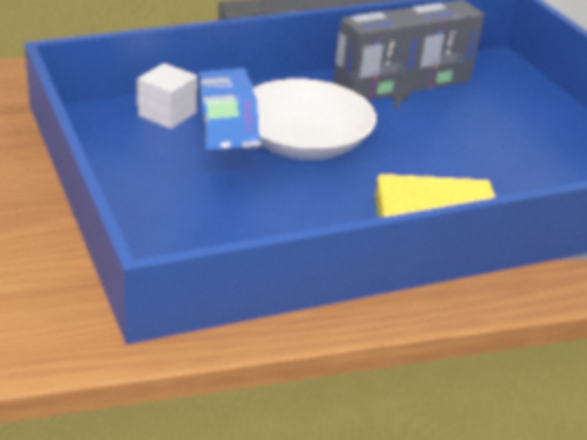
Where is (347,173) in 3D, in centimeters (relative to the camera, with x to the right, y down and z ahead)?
(5.2, -4.6, 101.4)

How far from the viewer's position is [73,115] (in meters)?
1.065

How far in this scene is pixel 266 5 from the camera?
283.9cm

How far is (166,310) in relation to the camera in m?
0.781

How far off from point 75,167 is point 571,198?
42.5cm

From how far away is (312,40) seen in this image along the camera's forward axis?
1166mm

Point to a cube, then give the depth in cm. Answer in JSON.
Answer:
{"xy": [166, 96], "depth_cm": 104.0}

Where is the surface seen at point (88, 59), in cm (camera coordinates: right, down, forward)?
(-21.8, -17.1, 106.6)

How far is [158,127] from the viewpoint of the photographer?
1058 millimetres

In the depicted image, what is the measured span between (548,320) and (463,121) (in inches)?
12.66

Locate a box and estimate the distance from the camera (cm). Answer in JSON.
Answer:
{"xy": [407, 48], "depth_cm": 112.0}

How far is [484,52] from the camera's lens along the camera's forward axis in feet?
4.146

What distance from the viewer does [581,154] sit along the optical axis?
1.080 meters

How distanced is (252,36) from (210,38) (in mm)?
49

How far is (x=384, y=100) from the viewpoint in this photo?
1144 millimetres

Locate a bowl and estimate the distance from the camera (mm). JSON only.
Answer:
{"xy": [312, 119], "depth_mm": 1085}
